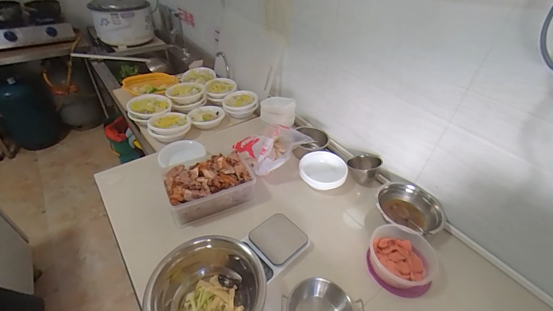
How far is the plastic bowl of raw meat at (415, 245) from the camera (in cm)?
69.2
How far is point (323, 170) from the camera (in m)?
0.899
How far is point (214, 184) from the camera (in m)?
0.789
